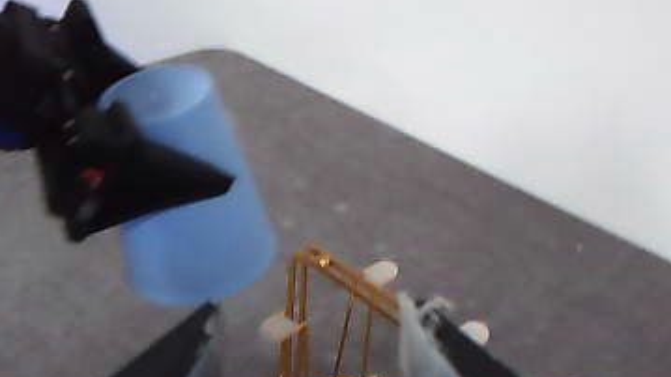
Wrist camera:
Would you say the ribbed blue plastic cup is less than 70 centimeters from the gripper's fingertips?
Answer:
yes
